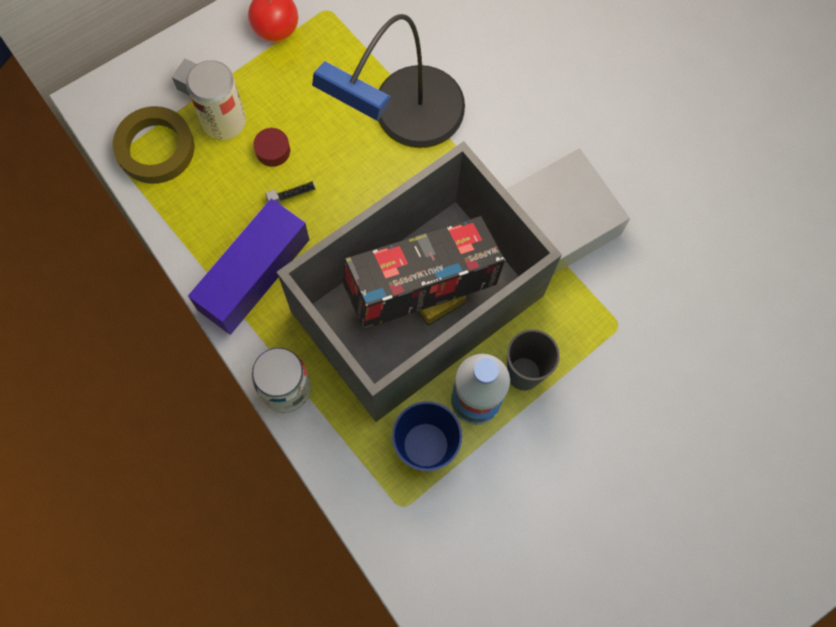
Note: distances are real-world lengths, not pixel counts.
pixel x=475, y=163 / pixel x=340, y=374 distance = 0.34 m.
depth at the box at x=571, y=206 = 1.41 m.
pixel x=256, y=427-the cup at x=427, y=436 closer to camera = The cup at x=427, y=436.
real distance the box at x=571, y=206 to pixel x=578, y=237 = 0.05 m.
